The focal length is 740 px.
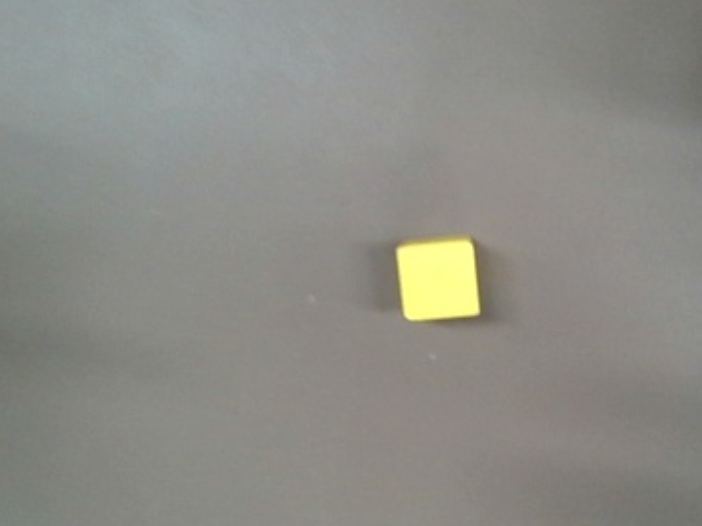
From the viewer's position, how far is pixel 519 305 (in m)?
0.525

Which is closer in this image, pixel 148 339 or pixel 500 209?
pixel 500 209

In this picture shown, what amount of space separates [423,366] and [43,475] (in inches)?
12.34

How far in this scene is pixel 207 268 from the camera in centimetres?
56.0

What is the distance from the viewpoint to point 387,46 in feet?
1.708

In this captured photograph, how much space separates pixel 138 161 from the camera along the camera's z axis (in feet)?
1.835

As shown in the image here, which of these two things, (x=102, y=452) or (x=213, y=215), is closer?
(x=213, y=215)

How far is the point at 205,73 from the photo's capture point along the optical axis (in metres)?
0.544

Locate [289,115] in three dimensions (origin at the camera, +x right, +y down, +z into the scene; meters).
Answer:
(-0.042, -0.103, 0.537)

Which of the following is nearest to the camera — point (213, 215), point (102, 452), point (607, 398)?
point (607, 398)

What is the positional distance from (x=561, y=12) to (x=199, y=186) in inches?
11.07

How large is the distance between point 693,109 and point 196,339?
1.290ft

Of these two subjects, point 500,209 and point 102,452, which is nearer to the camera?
point 500,209

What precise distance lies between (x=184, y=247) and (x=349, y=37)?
0.192 metres

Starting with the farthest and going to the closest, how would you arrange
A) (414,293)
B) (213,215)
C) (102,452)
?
(102,452), (213,215), (414,293)

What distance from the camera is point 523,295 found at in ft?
1.718

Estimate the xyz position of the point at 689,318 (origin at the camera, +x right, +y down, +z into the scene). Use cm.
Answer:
(24.3, 3.9, 50.5)

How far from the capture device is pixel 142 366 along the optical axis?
57.7cm

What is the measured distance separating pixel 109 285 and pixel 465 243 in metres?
0.271

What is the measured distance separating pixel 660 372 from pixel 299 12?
1.185ft

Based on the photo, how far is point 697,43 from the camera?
48.5 cm

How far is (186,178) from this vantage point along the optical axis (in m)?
0.555

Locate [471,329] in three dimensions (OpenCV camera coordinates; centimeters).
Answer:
(8.8, 4.9, 53.3)
